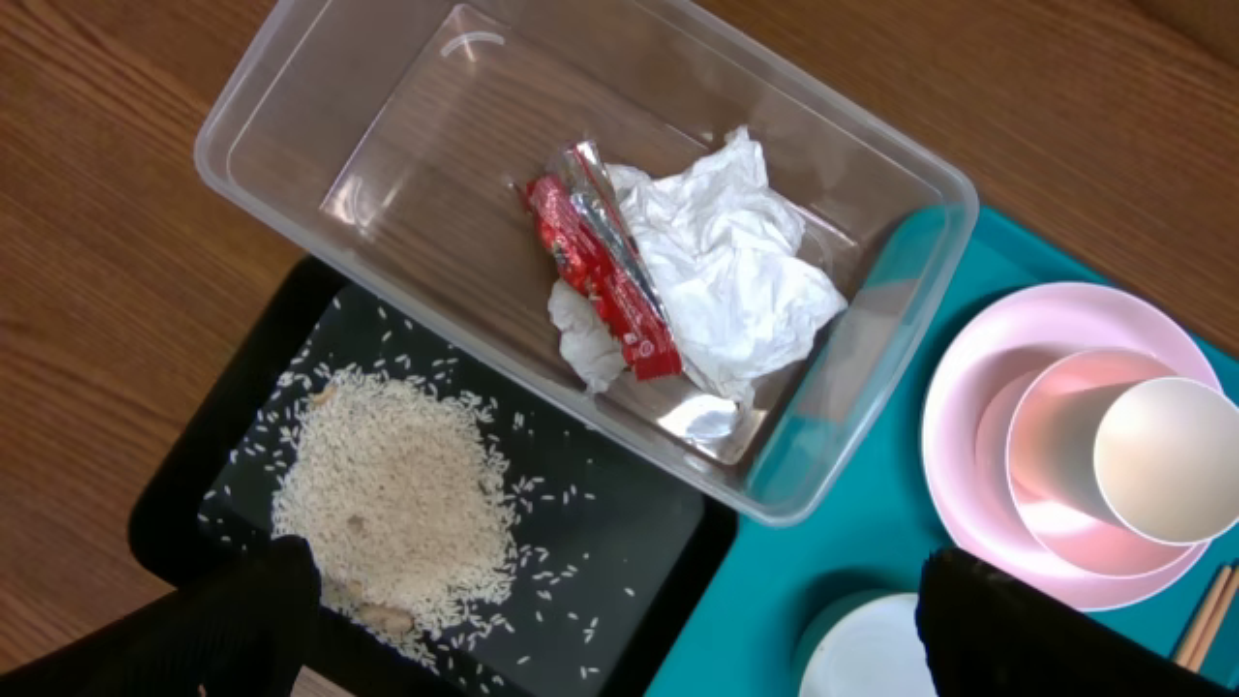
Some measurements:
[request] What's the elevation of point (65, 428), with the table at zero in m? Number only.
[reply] 0.000
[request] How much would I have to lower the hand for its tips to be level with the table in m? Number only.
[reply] 0.273
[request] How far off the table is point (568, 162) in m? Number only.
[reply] 0.054
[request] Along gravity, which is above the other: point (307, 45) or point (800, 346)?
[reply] point (307, 45)
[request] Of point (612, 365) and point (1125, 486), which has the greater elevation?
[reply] point (1125, 486)
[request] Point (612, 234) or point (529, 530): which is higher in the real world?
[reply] point (612, 234)
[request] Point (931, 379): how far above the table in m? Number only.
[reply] 0.016
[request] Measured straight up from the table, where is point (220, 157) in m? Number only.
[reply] 0.095
